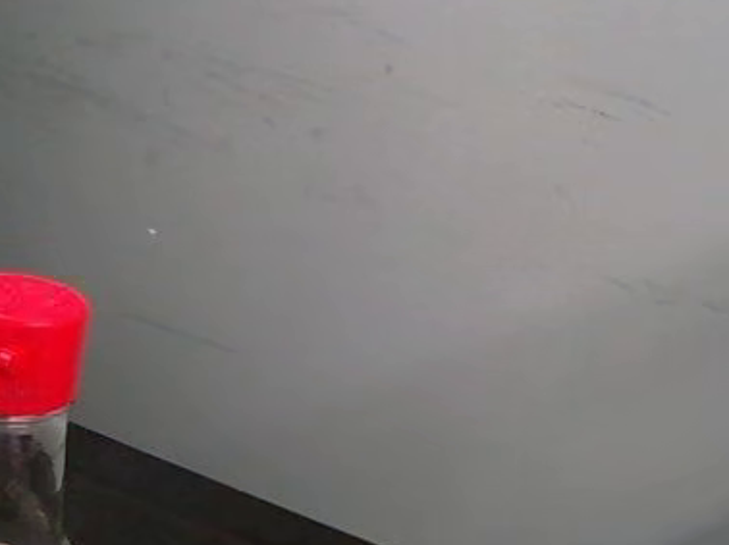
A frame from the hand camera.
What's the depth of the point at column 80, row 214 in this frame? 731 millimetres
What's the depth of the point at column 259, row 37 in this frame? 664 millimetres
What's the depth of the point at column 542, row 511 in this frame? 693 millimetres
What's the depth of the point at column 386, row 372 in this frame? 699 millimetres
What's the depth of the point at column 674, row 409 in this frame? 648 millimetres
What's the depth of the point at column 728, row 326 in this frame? 625 millimetres
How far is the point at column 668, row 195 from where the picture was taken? 617 millimetres
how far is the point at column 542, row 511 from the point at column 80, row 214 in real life 520 millimetres
